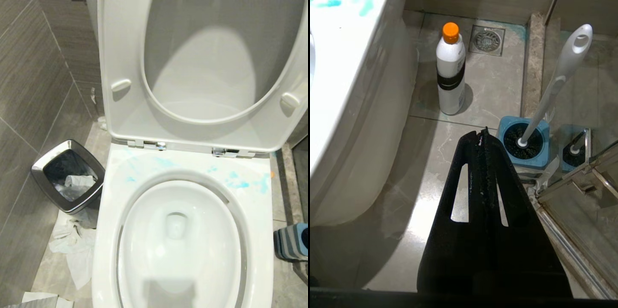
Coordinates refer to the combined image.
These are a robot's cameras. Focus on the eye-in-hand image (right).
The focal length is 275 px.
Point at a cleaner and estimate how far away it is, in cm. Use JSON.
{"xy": [451, 69], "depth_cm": 56.7}
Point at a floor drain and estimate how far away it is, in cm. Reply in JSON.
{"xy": [487, 40], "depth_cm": 84.2}
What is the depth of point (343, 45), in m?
0.34
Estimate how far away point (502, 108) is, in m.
0.76
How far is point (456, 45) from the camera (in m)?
0.54
